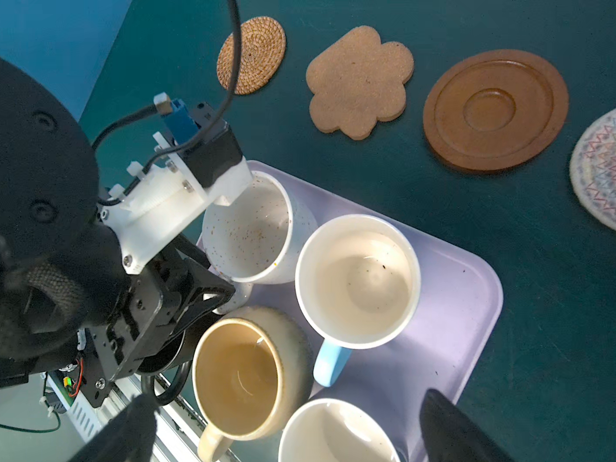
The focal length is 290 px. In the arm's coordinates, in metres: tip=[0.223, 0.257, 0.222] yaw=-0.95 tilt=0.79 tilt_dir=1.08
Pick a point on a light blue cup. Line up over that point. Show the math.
Light blue cup: pixel (358, 280)
Going straight down, the gripper lands at: (352, 355)
Offset right in the image ≈ -0.004 m
Offset up in the image ≈ 0.058 m
Image right, in the arm's axes = (cos(yaw), sin(yaw)) = (cos(-0.95), sin(-0.95)) = (0.582, -0.813)
Image up, in the arm's axes = (-sin(yaw), cos(yaw)) = (0.813, 0.582)
Move = offset right × image right + offset up × image up = -0.004 × (0.582, -0.813) + 0.058 × (0.813, 0.582) = (0.045, 0.037) m
Goal = tip + move = (0.223, 0.257) + (0.045, 0.037) = (0.268, 0.294) m
Length of the move = √(0.045² + 0.037²) = 0.058 m
Lined up before moving (within 0.02 m)? 0.058 ≥ 0.02, so no
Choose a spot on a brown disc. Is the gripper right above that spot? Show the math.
Brown disc: pixel (495, 111)
Going straight down, the gripper lands at: (352, 355)
Offset right in the image ≈ 0.127 m
Offset up in the image ≈ 0.195 m
Image right, in the arm's axes = (cos(yaw), sin(yaw)) = (cos(-0.95), sin(-0.95)) = (0.582, -0.813)
Image up, in the arm's axes = (-sin(yaw), cos(yaw)) = (0.813, 0.582)
Move = offset right × image right + offset up × image up = 0.127 × (0.582, -0.813) + 0.195 × (0.813, 0.582) = (0.232, 0.010) m
Goal = tip + move = (0.223, 0.257) + (0.232, 0.010) = (0.455, 0.267) m
Length of the move = √(0.232² + 0.010²) = 0.232 m
Lined up (within 0.02 m)? 0.232 ≥ 0.02, so no
